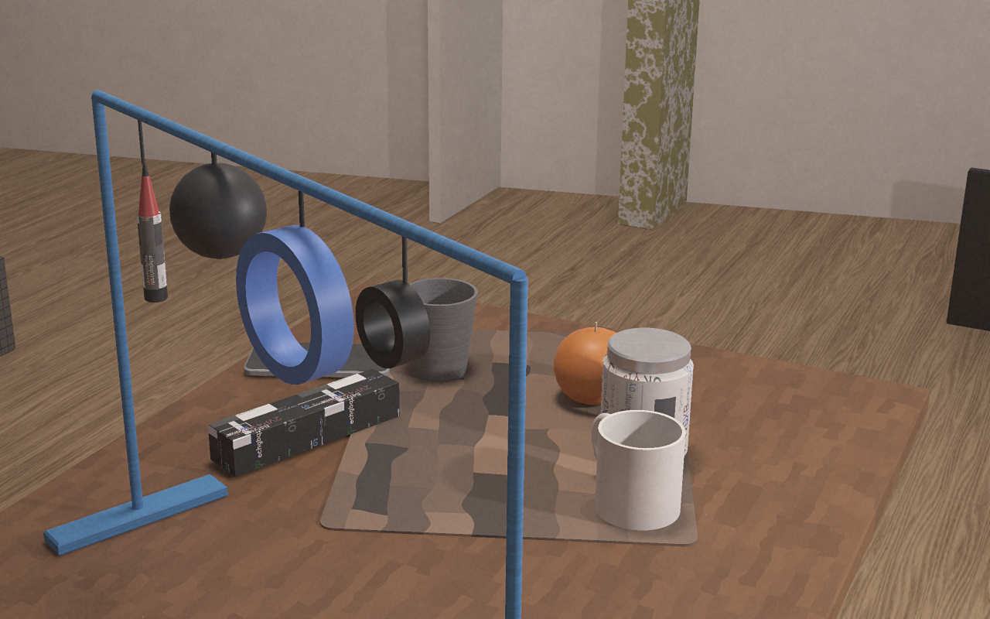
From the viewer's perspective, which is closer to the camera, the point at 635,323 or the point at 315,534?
the point at 315,534

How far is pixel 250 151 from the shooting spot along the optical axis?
466.9cm

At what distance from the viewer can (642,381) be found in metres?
1.286

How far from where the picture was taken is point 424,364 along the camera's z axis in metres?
1.492

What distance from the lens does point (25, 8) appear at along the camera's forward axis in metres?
4.662

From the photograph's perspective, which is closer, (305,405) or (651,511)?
(651,511)

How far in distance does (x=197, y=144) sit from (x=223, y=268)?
113.62 inches

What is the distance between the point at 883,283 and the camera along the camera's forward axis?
3.756 m

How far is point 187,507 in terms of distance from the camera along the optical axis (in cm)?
124.9

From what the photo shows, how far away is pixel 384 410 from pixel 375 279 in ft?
7.725

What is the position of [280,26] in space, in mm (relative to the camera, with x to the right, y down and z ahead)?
(-682, -898, 4484)

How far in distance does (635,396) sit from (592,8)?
10.198 ft

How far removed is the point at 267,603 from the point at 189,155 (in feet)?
12.390

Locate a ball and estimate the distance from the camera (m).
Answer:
[217,210], 0.950 m

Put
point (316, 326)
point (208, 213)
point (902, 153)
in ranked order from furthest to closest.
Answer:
point (902, 153)
point (208, 213)
point (316, 326)

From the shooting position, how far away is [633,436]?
1270 mm

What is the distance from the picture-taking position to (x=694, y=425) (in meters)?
1.416

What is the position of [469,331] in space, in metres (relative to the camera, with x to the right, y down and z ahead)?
(-0.027, 0.023, 1.489)
